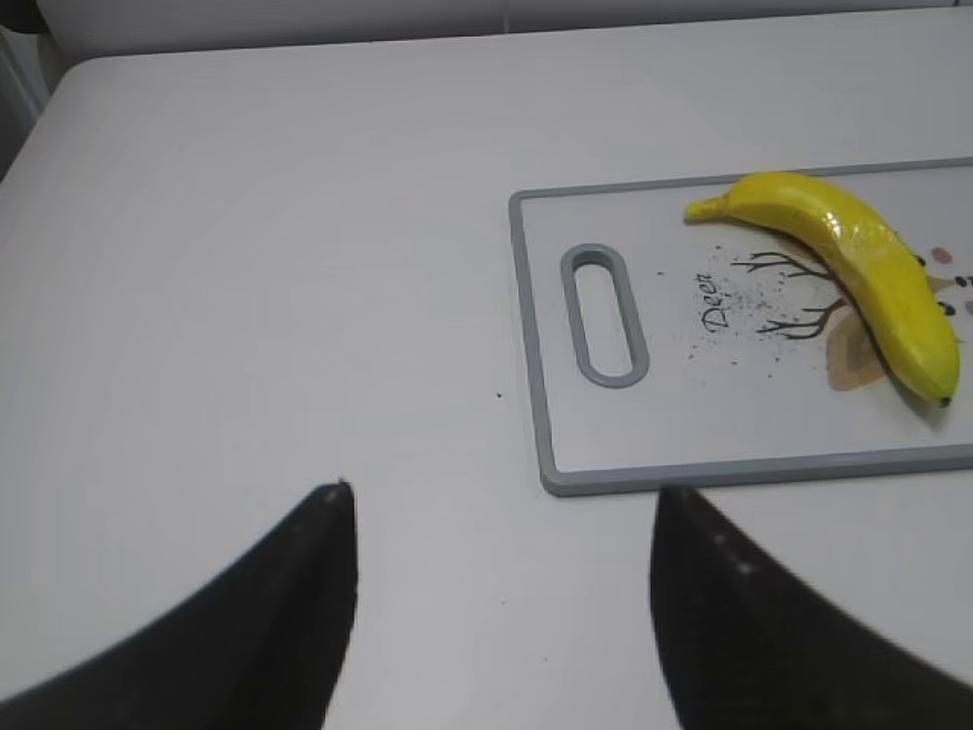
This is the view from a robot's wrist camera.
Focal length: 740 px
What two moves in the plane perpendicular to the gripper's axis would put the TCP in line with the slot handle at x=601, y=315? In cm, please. 6.0 centimeters right, 6.6 centimeters down
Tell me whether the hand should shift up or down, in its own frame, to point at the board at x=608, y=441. down
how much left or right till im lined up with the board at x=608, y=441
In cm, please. 5.6 centimeters right
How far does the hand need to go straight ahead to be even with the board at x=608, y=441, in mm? 240 millimeters
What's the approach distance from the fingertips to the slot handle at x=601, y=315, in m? 0.316 meters
